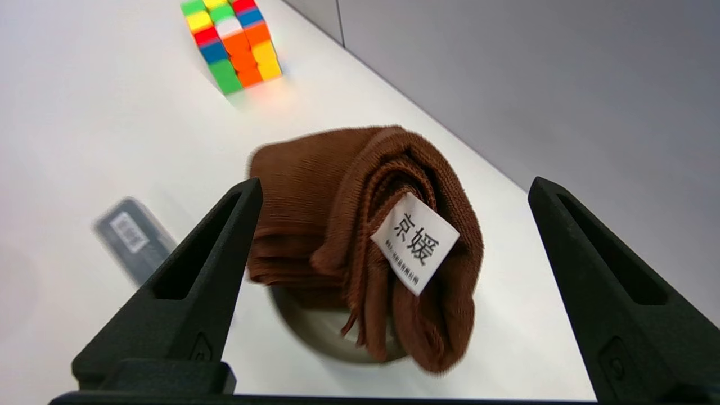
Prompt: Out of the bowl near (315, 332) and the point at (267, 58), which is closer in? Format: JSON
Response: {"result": "bowl near (315, 332)"}

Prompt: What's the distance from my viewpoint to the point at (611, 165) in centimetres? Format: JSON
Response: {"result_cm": 20.8}

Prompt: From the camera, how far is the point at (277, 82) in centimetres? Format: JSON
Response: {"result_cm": 34.6}

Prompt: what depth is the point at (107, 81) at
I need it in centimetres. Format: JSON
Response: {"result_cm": 35.0}

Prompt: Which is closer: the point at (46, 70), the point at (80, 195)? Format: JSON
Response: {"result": "point at (80, 195)"}

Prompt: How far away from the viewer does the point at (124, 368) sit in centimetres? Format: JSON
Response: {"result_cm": 6.2}

